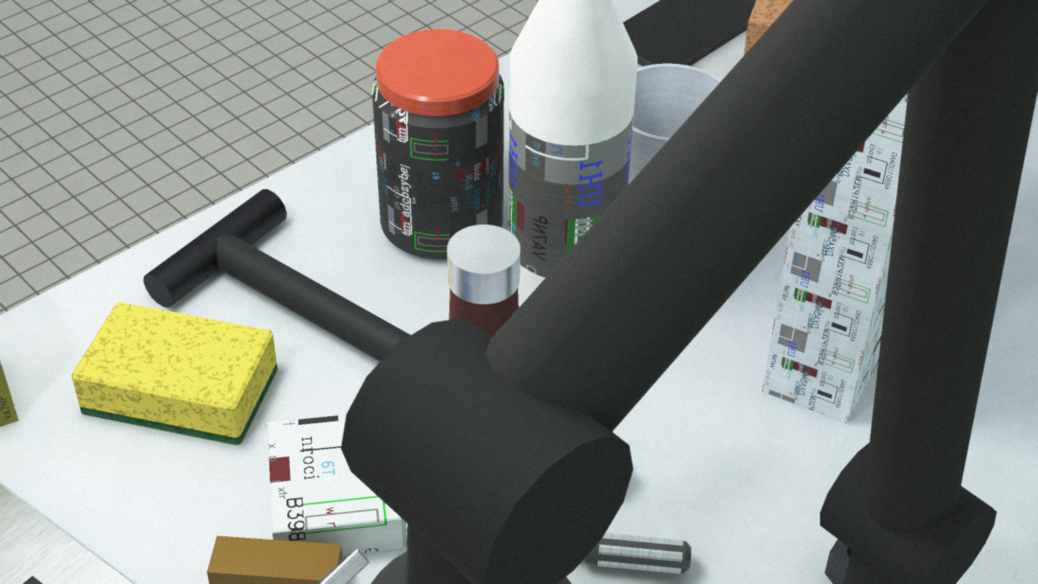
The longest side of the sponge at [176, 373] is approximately 11.3 cm.
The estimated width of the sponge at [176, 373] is 7.4 cm.
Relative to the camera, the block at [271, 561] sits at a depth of 86.9 cm.
